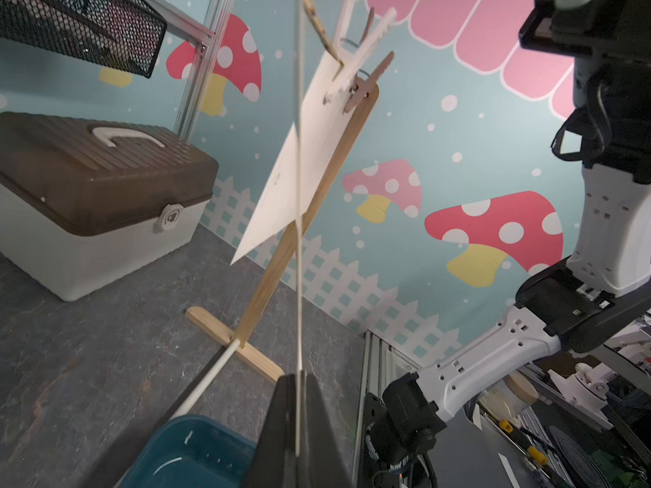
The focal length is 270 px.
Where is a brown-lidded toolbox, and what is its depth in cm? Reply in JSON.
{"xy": [101, 190], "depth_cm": 36.5}
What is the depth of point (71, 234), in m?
0.367
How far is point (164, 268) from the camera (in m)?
0.588
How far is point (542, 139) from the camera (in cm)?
55.0
